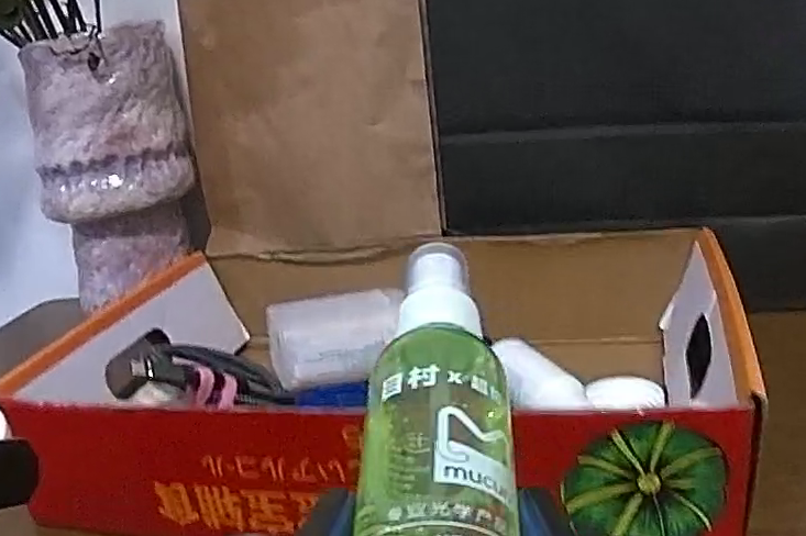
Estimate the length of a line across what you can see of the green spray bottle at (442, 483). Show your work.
Physical size ≈ 2.8 cm
Opposite edges: (357, 483), (516, 483)
Size in the image = 516 - 357 = 159 px
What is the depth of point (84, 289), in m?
0.656
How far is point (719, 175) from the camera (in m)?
0.513
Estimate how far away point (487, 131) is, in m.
0.538
